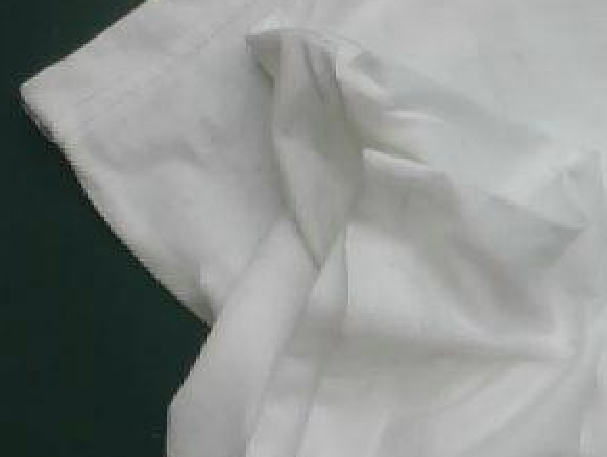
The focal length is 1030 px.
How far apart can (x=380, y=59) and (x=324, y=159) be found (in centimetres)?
3.5

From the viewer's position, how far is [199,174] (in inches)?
12.35

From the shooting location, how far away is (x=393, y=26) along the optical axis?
12.34 inches

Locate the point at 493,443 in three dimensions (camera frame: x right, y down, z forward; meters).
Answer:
(0.054, 0.061, 0.286)

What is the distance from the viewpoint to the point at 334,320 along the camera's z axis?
299 millimetres

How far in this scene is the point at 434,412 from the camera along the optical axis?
292 millimetres

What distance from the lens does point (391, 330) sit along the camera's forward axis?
292mm

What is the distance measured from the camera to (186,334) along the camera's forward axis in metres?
0.309

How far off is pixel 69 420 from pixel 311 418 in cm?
7.1

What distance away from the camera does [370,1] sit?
1.038 feet

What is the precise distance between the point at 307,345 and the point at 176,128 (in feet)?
0.252

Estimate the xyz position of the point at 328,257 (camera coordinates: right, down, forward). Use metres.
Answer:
(0.007, 0.009, 0.300)

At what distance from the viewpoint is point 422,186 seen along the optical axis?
0.275 m

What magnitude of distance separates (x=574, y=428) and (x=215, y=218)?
0.121 meters

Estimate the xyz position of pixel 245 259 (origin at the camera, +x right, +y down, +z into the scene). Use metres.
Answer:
(-0.017, 0.009, 0.309)

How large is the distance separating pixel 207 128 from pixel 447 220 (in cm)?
8.2

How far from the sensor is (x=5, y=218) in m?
0.324
